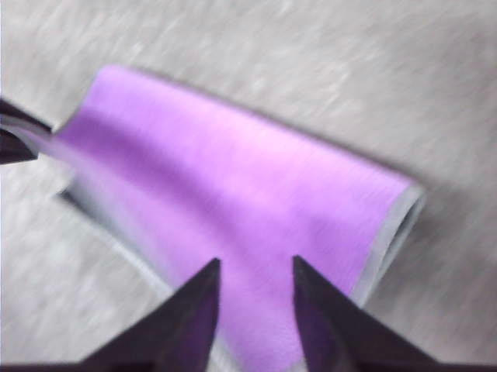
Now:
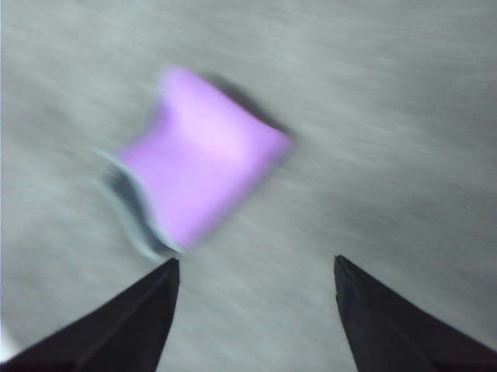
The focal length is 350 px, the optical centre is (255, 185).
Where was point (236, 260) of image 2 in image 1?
hidden
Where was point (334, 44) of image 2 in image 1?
out of view
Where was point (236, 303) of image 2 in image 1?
hidden
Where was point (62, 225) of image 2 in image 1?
[35, 253]
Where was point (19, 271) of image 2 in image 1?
[2, 309]
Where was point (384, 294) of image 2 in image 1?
on the gripper
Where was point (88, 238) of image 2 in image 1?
[58, 264]
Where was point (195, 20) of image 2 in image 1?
out of view
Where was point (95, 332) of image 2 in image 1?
on the gripper
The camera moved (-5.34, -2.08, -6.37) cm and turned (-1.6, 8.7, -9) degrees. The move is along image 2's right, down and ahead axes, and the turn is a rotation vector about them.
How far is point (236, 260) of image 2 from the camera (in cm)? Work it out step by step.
Same point in image 1: hidden, so can't triangulate
Depth by eye: about 26.3 cm
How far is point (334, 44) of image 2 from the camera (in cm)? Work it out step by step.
Same point in image 1: out of view, so can't triangulate
Depth by eye: about 28.0 cm
